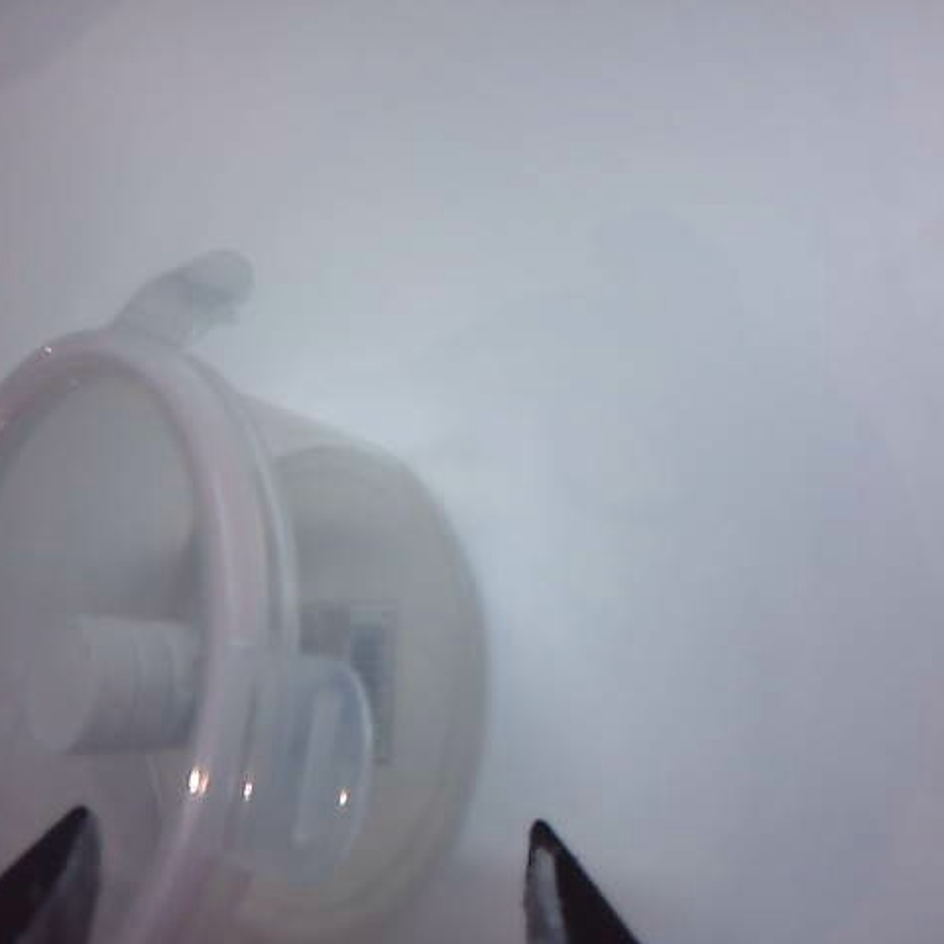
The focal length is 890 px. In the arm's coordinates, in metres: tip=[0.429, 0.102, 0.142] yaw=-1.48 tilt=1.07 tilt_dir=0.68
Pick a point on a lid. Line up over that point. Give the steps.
Lid: at (95, 653)
Where the gripper would land: (771, 784)
Gap right in the picture: about -0.132 m
Gap up in the picture: about 0.024 m
Picture right, in the arm's axes = (cos(yaw), sin(yaw)) = (cos(-1.48), sin(-1.48)) = (0.091, -0.996)
Picture up, in the arm's axes = (-sin(yaw), cos(yaw)) = (0.996, 0.091)
Move = gap right * picture right + gap up * picture up = -0.132 * (0.091, -0.996) + 0.024 * (0.996, 0.091) = (0.012, 0.134) m
Goal = tip + move = (0.429, 0.102) + (0.012, 0.134) = (0.441, 0.236) m
Length of the move = sqrt(0.012^2 + 0.134^2) = 0.135 m
Lined up already (within 0.02 m)? 0.135 >= 0.02, so no
